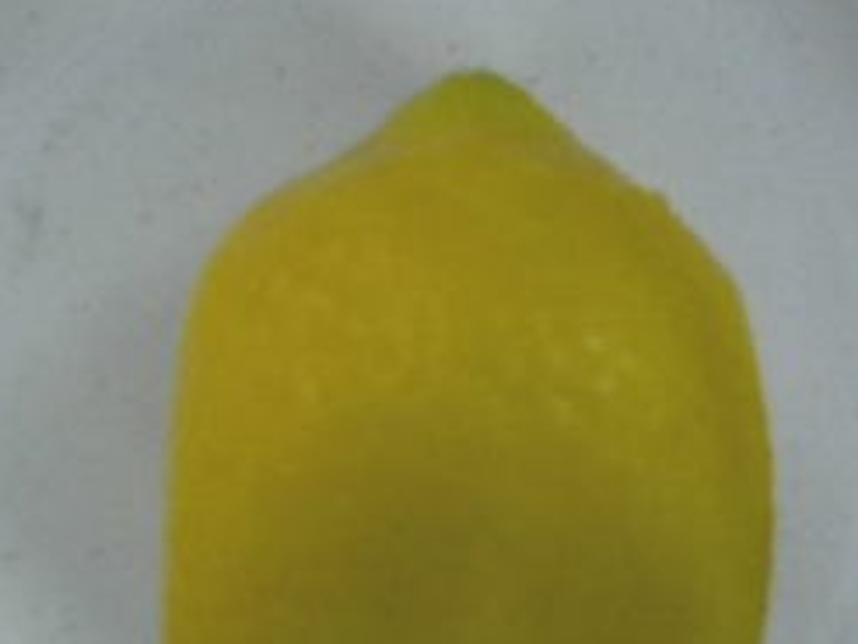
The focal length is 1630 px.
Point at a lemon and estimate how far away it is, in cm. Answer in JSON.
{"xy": [474, 467], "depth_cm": 13.8}
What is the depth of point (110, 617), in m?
0.198
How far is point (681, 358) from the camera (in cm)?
14.0
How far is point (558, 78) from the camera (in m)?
0.187
